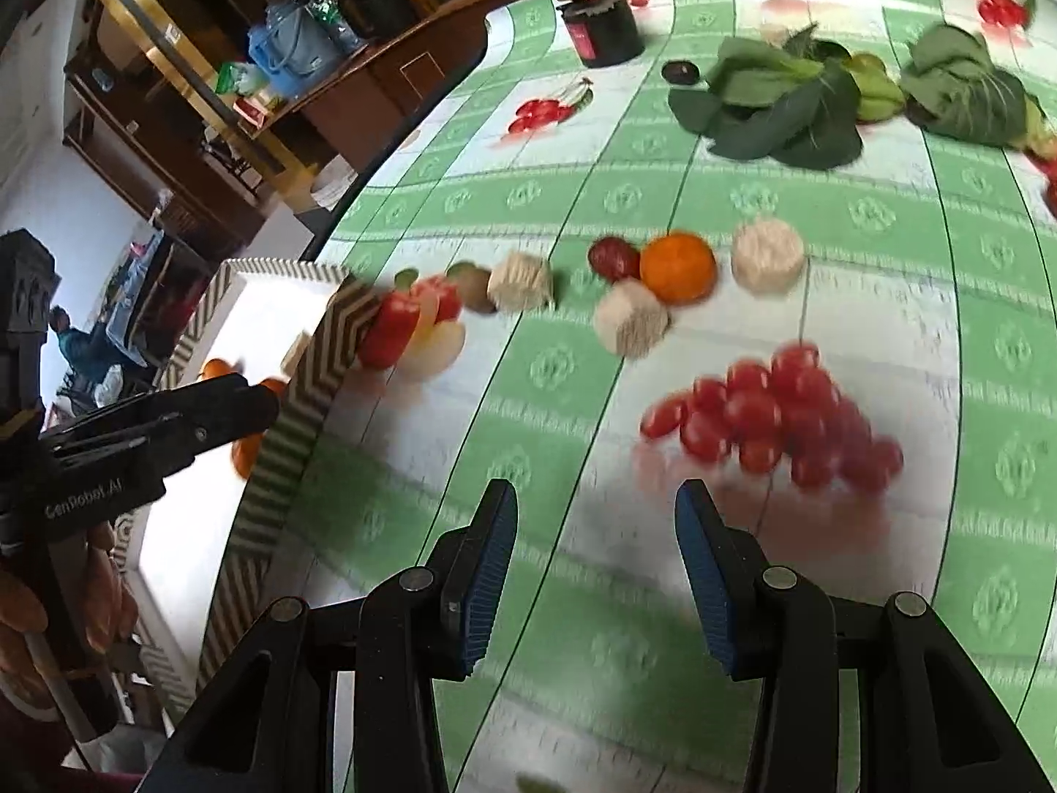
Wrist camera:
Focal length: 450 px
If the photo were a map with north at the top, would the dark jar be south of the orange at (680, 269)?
no
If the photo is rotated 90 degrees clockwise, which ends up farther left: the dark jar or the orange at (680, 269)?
the orange
